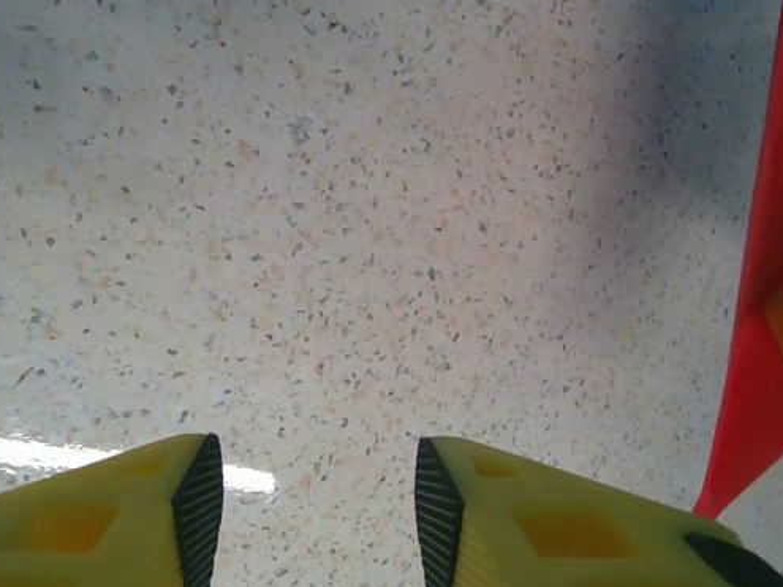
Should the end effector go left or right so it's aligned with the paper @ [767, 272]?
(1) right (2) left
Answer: 1
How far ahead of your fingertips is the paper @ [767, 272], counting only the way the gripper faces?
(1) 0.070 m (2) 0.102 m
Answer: 2
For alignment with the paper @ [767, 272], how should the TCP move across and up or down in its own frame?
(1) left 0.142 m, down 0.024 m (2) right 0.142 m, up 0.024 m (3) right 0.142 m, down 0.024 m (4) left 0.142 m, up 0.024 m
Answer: 3
